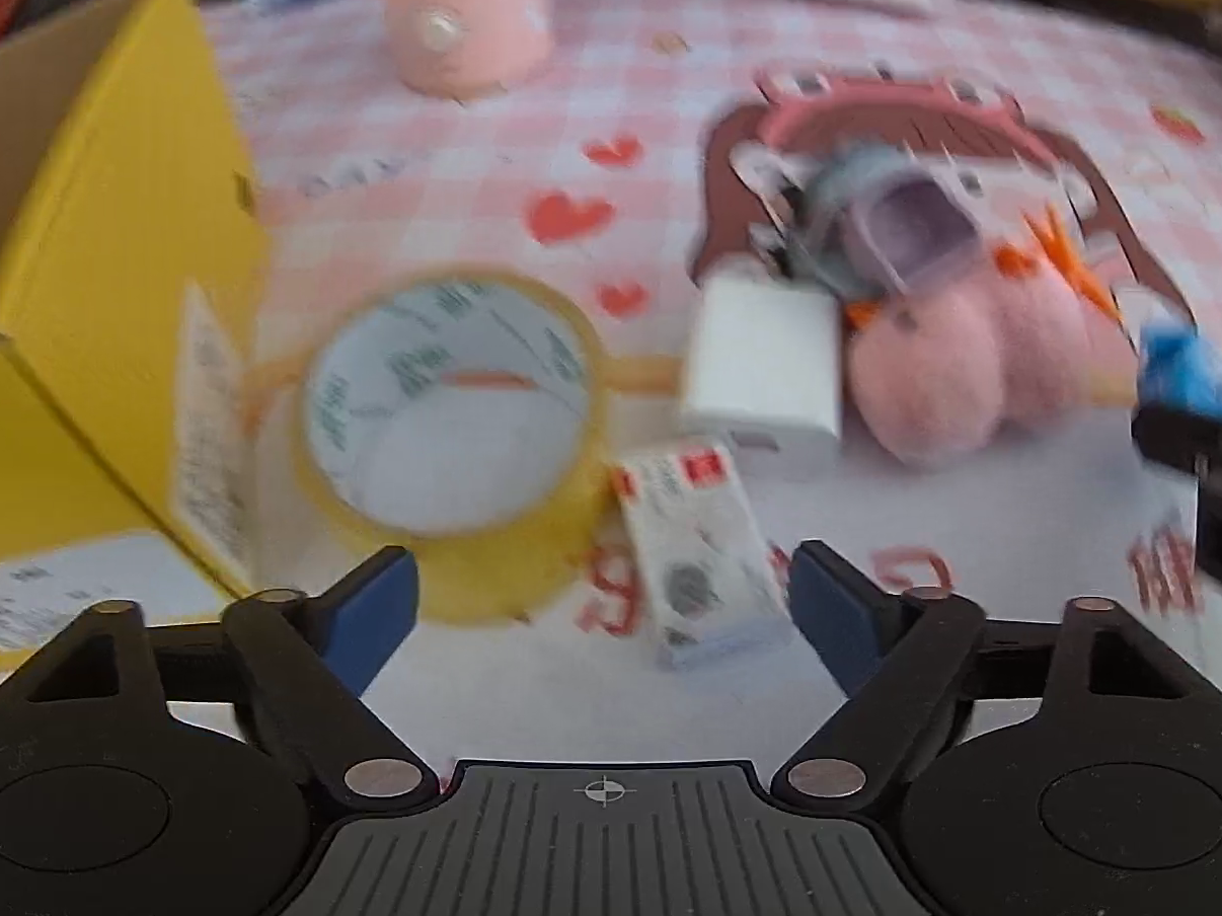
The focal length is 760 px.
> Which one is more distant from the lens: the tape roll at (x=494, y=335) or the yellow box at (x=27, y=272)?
My answer is the tape roll.
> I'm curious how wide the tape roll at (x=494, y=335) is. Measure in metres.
0.076 m or so.
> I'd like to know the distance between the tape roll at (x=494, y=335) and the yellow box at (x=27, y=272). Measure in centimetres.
Best guess: 13.2 cm.
